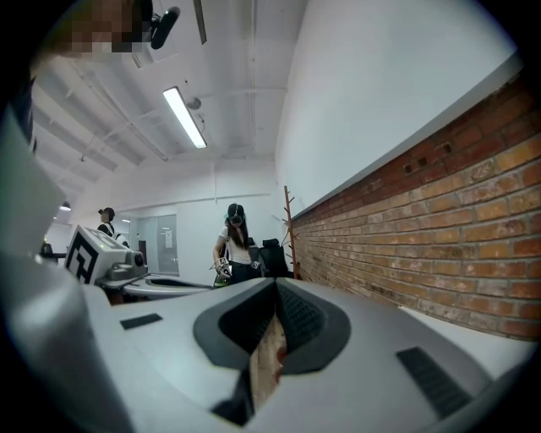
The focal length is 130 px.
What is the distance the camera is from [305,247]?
1.839 meters

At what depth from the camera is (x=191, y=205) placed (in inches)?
105.88

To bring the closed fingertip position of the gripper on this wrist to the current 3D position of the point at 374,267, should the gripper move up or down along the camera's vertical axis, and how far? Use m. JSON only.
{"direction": "down", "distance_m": 0.256}

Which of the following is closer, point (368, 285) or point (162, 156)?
point (368, 285)

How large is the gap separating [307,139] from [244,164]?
89.39 inches

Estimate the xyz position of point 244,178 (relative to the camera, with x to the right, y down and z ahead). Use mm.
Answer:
(-717, -890, 2922)

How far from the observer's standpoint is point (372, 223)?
62.3 centimetres

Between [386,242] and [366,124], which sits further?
[386,242]

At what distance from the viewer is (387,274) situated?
500 millimetres

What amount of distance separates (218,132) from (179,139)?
0.972 metres

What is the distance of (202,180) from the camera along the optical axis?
279.8 cm

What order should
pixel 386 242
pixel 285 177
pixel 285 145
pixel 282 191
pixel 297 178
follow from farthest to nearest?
pixel 282 191 > pixel 285 177 > pixel 285 145 > pixel 297 178 > pixel 386 242

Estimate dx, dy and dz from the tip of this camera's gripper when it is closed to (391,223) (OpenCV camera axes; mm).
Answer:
(581, -11, 385)

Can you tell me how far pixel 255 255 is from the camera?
97.02 inches

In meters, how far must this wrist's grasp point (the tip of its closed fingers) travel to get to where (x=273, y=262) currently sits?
2.461

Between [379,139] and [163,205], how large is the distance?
12.945 ft

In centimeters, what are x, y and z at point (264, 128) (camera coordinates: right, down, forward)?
(-20.1, -165.7, 213.2)

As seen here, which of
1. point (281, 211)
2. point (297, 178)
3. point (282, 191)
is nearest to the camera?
point (297, 178)

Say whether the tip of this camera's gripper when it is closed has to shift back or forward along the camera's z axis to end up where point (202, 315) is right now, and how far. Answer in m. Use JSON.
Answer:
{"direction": "back", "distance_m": 0.063}

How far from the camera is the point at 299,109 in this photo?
1.082m

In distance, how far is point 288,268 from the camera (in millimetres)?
2458

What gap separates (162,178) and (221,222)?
2150mm

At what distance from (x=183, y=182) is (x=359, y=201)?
3550 millimetres

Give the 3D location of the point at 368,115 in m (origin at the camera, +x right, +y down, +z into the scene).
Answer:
(0.396, -0.420, 0.376)

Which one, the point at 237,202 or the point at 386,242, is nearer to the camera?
the point at 386,242

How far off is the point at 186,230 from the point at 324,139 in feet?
10.246

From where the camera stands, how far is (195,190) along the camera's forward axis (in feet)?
8.992
